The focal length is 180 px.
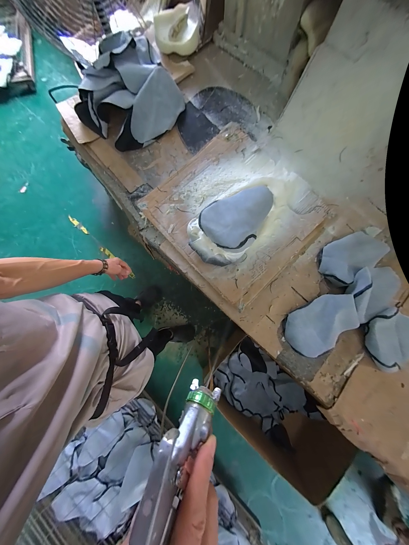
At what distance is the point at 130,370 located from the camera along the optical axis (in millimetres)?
434

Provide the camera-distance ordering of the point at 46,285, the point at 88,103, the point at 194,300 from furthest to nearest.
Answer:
the point at 194,300
the point at 88,103
the point at 46,285

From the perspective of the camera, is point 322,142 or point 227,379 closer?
point 322,142

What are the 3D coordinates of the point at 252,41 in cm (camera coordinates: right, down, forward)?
(20.4, -97.6, 74.6)

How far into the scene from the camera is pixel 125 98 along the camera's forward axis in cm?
69.4

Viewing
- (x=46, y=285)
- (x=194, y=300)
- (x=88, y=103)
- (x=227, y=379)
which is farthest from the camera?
(x=194, y=300)

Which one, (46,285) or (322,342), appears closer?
(46,285)

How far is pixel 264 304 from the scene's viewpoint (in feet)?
2.130

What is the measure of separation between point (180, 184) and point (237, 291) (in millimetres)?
488

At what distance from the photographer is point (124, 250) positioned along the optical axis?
1.460 metres

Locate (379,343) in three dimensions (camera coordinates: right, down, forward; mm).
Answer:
(616, 251, 619)

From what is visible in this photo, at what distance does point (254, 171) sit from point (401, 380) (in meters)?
1.013

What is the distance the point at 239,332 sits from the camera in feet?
4.090

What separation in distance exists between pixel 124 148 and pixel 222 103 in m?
0.474

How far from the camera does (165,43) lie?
74.7 centimetres

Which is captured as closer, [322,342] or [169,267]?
[322,342]

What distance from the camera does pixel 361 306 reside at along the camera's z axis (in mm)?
617

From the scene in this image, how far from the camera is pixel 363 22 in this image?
1.631 ft

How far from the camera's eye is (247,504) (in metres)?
1.132

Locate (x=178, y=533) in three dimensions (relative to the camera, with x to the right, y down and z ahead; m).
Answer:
(-0.018, 0.182, 0.123)

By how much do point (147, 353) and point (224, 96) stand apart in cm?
107.5

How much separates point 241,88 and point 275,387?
168.9 centimetres

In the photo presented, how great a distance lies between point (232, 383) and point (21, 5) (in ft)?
6.715
